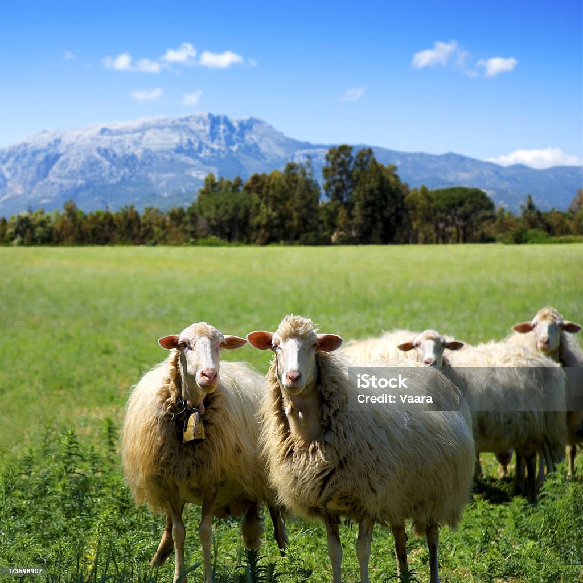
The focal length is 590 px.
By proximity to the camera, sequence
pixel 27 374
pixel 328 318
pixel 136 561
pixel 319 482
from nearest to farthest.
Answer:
pixel 319 482
pixel 136 561
pixel 27 374
pixel 328 318

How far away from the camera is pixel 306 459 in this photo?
4.69 meters

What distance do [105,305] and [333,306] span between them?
10674mm

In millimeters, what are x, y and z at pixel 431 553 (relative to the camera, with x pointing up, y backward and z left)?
(-2318, -5242, -1239)

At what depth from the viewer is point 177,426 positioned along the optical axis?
5.48 m

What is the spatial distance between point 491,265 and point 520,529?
3383 centimetres

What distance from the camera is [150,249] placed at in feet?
200

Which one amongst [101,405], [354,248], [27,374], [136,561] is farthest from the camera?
[354,248]

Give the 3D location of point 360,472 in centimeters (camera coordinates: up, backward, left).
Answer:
(-141, -461, -53)

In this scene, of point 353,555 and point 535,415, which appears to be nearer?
point 353,555

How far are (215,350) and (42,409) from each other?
8.81 m

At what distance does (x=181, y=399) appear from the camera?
5.55 meters

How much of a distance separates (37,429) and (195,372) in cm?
723

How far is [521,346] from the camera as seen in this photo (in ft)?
28.7

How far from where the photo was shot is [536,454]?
8086 millimetres

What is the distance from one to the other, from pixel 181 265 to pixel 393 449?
4256cm

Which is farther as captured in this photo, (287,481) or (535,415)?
(535,415)

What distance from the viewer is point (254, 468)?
576 centimetres

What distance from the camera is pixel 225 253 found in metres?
56.2

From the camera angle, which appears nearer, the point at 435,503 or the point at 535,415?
the point at 435,503

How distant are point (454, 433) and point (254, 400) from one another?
6.80ft

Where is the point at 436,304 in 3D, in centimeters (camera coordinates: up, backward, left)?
(-56, -2480, -607)

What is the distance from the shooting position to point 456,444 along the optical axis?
5.21m
